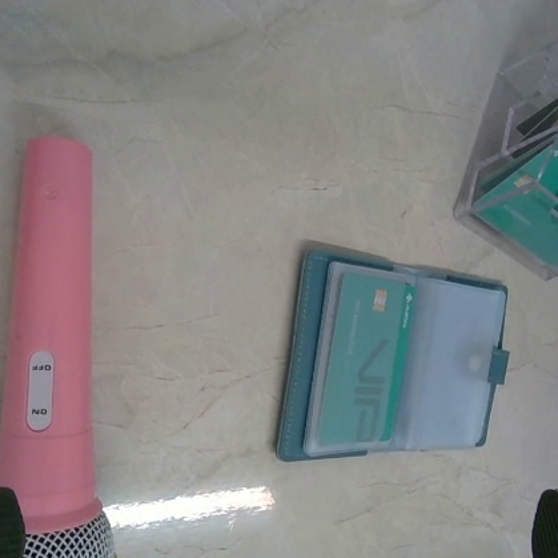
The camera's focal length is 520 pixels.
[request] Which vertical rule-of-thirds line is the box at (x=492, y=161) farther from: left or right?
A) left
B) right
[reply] A) left
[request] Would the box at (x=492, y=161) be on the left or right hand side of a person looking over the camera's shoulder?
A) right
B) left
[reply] A) right
